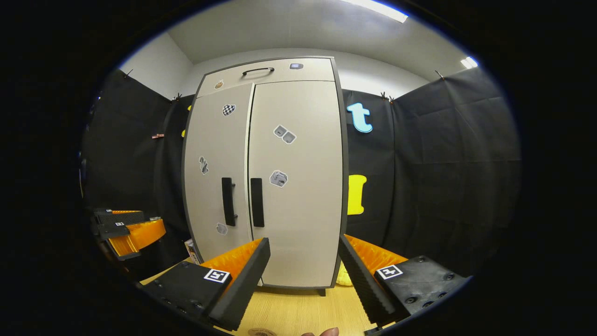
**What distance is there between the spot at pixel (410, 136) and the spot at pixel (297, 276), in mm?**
1173 mm

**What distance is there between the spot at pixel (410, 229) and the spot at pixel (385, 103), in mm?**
1205 mm

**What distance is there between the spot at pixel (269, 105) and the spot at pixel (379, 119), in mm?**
1019 mm

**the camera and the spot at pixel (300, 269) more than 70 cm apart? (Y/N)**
N

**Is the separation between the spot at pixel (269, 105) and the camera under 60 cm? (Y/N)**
Y

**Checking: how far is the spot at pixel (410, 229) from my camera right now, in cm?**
77.2 cm

